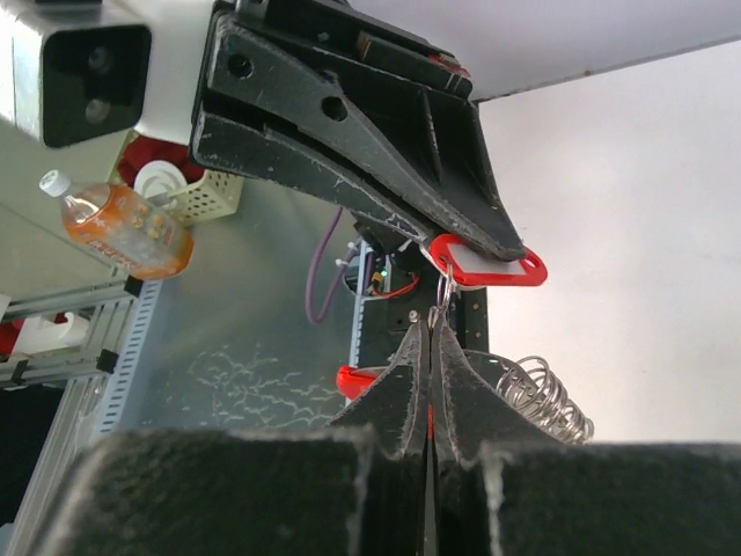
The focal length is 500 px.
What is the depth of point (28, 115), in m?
0.15
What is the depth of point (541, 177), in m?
0.63
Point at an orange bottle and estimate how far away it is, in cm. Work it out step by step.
Location: (116, 222)
Edge pixels: (97, 250), (133, 191)
Apparent size = √((133 − 97)² + (250 − 191)²) = 69 px
Actual size ≈ 9.2 cm
Distance = focal length × actual size / apparent size = 500 × 9.2 / 69 = 66.7 cm
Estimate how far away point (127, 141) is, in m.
0.82
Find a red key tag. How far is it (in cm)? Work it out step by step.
Location: (477, 271)
Edge pixels: (429, 255), (547, 277)
Apparent size = √((547 − 429)² + (277 − 255)²) = 120 px
Actual size ≈ 4.3 cm
Distance = focal length × actual size / apparent size = 500 × 4.3 / 120 = 17.9 cm
